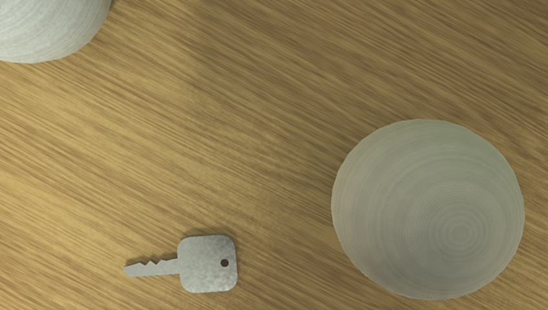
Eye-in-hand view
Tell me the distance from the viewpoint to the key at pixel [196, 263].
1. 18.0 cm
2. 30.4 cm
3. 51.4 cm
1

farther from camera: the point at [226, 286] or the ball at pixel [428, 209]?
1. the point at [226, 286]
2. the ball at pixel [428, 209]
1

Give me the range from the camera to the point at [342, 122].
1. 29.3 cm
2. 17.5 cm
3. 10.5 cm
2

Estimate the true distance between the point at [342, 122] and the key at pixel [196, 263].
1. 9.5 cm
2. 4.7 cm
1

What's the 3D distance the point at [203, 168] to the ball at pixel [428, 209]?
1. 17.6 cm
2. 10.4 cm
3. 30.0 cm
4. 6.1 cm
2

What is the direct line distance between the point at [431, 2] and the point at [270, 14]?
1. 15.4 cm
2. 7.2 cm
2

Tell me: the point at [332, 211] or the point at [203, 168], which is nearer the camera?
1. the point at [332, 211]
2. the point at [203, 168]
1

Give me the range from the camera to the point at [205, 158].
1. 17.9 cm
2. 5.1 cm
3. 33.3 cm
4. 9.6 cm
1

